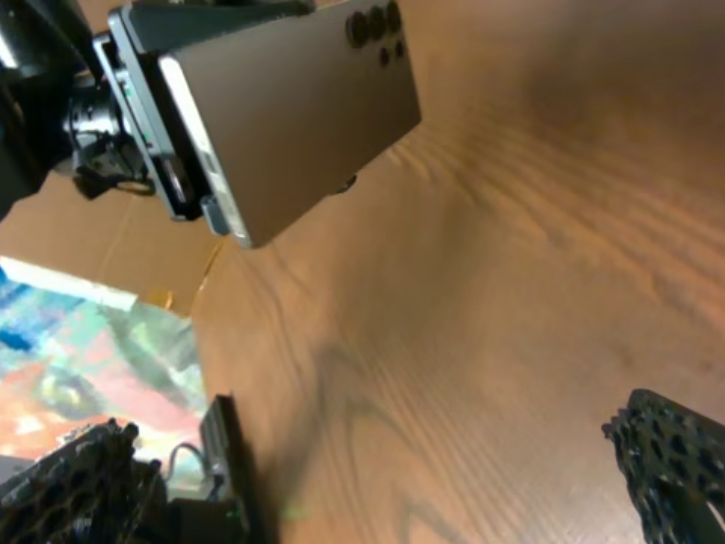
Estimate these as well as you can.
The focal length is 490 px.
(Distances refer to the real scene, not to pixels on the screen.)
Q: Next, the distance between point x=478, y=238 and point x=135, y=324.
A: about 82.0 cm
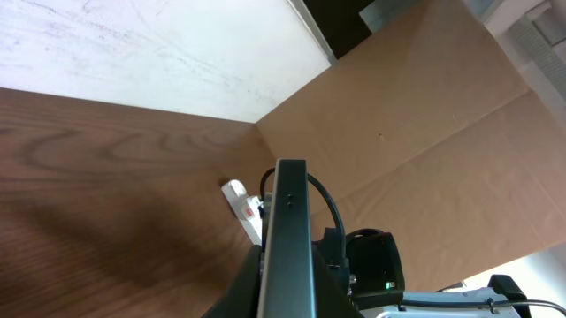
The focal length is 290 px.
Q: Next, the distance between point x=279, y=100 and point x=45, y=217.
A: about 80.9 cm
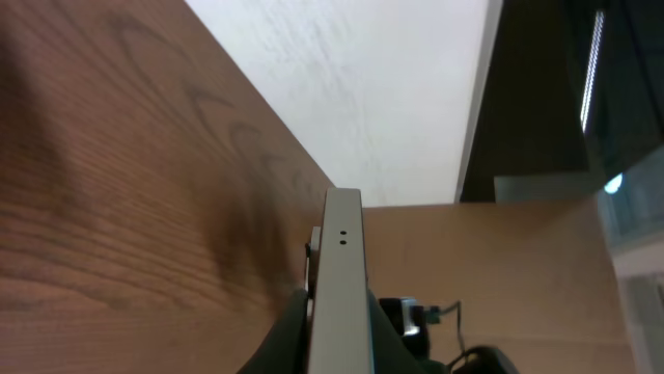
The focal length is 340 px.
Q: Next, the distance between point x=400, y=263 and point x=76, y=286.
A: about 97.8 cm
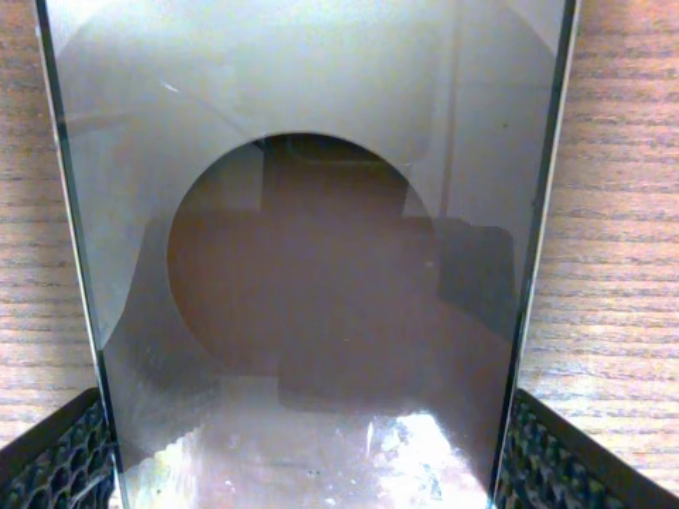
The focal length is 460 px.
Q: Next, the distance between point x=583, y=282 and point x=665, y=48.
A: about 4.2 cm
